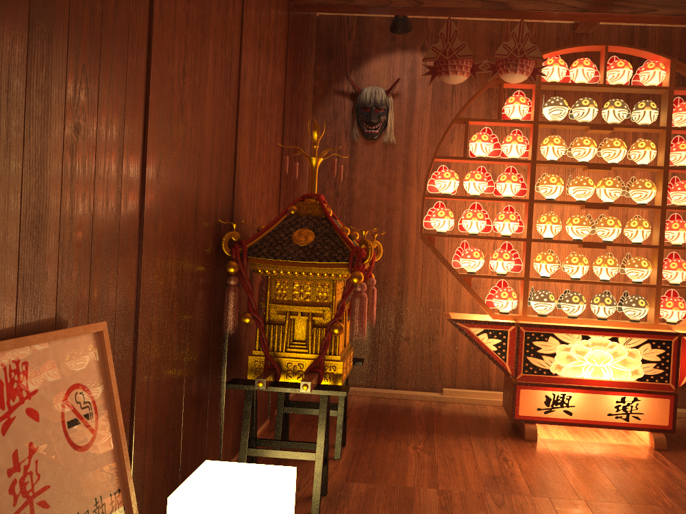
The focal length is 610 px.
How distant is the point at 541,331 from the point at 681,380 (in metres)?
0.79

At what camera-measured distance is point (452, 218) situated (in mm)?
3416

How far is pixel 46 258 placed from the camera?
132 cm

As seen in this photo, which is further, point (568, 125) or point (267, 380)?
point (568, 125)

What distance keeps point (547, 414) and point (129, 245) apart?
246cm

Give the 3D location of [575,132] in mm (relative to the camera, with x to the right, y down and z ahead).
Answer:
(1533, -822, 3903)

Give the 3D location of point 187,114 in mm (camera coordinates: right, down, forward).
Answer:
(-504, -465, 2017)

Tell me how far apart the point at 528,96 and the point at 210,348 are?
2741 mm

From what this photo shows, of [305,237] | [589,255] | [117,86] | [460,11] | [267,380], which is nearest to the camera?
[117,86]

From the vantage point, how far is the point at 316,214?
2.55 m

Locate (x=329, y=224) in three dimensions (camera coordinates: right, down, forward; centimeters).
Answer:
(-5, -13, 248)

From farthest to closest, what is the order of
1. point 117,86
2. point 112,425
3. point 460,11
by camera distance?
point 460,11
point 117,86
point 112,425

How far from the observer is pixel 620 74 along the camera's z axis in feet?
10.7

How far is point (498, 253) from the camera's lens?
3.37 meters

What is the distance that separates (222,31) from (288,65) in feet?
3.51

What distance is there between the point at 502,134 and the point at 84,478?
3.36 meters

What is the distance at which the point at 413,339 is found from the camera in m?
4.06

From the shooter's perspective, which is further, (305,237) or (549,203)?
(549,203)

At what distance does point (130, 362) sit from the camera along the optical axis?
5.64ft

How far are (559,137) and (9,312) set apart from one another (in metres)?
2.93

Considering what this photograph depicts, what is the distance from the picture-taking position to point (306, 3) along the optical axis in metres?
3.30

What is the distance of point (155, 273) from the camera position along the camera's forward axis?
71.9 inches

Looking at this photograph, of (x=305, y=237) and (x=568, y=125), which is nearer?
(x=305, y=237)
